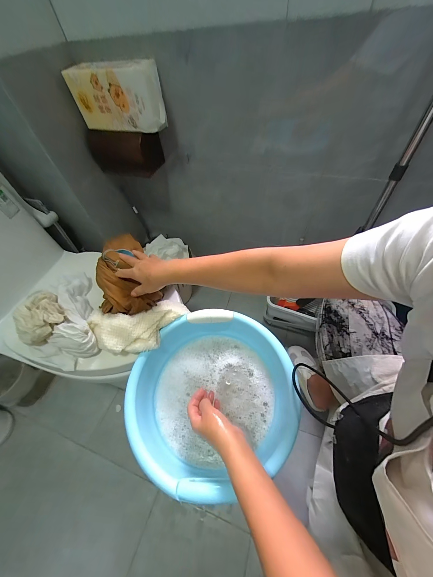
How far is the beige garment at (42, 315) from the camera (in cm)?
49.6
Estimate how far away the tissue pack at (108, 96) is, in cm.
59.3
